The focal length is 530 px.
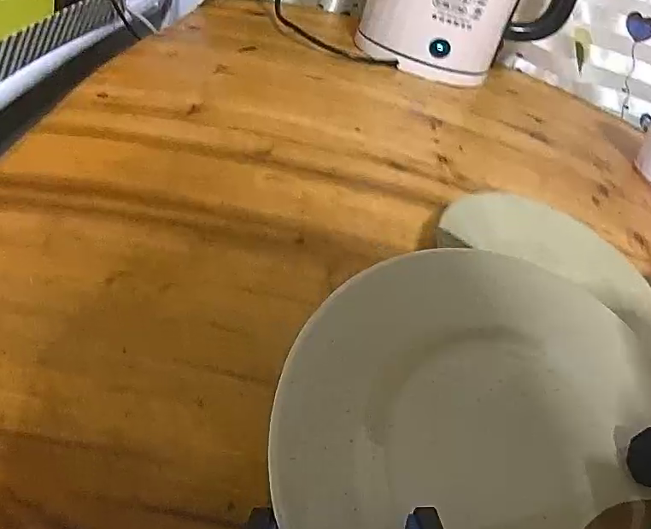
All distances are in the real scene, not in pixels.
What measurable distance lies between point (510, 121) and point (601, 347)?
350 millimetres

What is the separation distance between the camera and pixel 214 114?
1.143 feet

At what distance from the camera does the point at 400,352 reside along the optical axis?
0.153m

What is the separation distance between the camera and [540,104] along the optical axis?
0.550m

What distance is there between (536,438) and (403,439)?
49mm

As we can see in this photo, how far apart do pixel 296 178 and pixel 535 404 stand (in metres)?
0.194

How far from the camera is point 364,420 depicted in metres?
0.135

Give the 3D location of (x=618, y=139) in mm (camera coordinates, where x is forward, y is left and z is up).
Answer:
(558, -348, 171)

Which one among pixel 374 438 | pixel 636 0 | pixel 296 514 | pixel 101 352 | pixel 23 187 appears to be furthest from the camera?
pixel 636 0

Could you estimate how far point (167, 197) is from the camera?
0.883 ft

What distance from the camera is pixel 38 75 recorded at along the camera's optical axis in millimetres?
396

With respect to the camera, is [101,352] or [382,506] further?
[101,352]

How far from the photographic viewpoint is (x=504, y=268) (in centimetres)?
17.6

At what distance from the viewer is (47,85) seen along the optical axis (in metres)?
0.429

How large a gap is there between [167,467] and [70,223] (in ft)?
0.468

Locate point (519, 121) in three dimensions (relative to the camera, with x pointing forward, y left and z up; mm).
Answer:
(480, -185, 148)

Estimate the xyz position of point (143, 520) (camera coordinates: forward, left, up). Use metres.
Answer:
(0.147, 0.060, -0.080)

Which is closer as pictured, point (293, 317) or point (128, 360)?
point (128, 360)

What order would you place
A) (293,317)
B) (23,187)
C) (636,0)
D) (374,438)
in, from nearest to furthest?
(374,438) → (293,317) → (23,187) → (636,0)

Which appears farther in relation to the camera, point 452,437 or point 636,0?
point 636,0

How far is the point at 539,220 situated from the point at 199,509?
25.5 centimetres

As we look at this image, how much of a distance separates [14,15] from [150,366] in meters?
0.401

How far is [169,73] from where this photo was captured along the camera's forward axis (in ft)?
1.281
